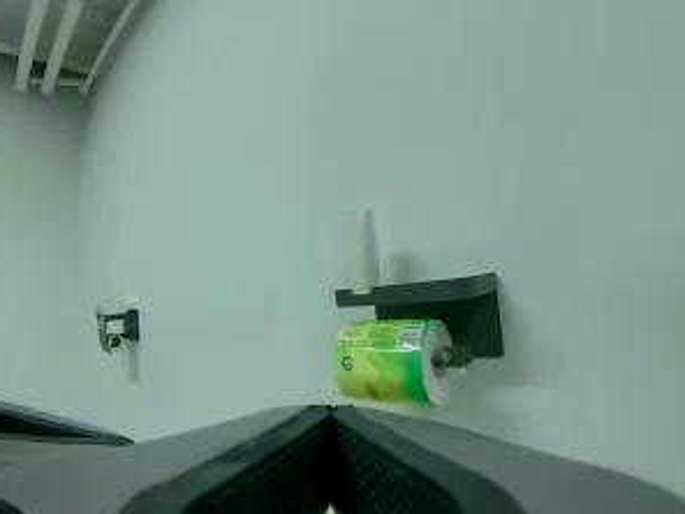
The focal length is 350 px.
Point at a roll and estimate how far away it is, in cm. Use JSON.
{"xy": [389, 364], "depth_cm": 31.3}
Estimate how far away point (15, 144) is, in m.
1.68
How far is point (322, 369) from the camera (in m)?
0.52
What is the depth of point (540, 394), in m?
0.32
